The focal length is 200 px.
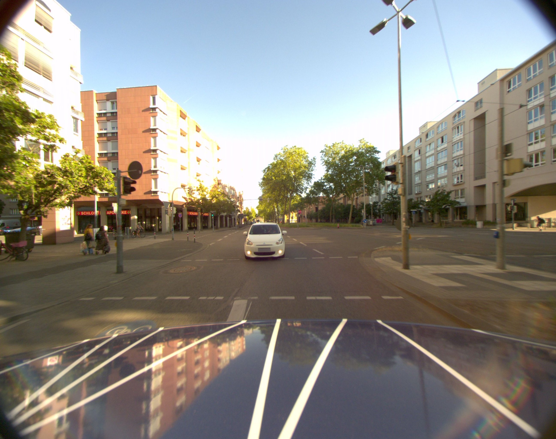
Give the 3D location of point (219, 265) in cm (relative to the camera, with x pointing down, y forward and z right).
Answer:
(174, 782, -240)

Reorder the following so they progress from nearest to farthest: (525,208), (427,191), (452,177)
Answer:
(525,208) < (452,177) < (427,191)

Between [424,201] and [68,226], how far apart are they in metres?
50.4

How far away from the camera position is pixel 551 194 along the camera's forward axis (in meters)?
26.0

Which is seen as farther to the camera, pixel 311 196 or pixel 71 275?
pixel 311 196

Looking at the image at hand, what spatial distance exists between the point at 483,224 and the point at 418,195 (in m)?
18.3

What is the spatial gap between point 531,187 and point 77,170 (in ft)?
141

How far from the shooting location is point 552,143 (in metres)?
22.0

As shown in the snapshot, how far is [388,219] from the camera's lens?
61.0 metres

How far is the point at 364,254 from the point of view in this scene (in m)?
8.59

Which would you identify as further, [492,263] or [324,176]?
[324,176]

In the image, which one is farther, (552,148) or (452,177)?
(452,177)

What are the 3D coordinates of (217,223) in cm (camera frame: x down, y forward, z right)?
(42, 4893, -1545)

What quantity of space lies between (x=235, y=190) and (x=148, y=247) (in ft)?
167

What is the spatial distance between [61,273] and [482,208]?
4865cm

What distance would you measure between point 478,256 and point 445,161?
129 feet

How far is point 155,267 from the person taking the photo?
773 centimetres

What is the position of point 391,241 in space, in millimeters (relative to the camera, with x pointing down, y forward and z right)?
(1389, 13472, 7783)

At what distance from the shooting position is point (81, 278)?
622 centimetres

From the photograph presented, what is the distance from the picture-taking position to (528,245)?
35.9 feet

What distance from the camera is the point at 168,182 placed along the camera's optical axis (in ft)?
96.8

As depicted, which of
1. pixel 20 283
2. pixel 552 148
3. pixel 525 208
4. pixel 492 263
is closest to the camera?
pixel 20 283

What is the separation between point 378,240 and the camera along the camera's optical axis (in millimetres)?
14478
